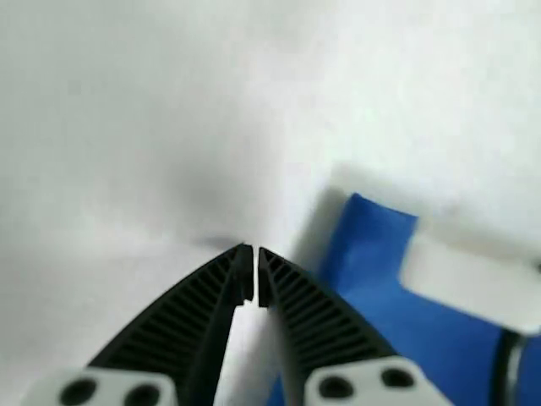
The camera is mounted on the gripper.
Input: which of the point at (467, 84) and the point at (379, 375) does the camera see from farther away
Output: The point at (467, 84)
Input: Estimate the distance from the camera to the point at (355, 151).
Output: 125 mm
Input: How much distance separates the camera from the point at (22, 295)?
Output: 135 mm
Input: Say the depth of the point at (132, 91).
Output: 117 mm
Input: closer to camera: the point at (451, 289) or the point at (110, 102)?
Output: The point at (110, 102)
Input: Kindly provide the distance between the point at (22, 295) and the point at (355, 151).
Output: 126 mm
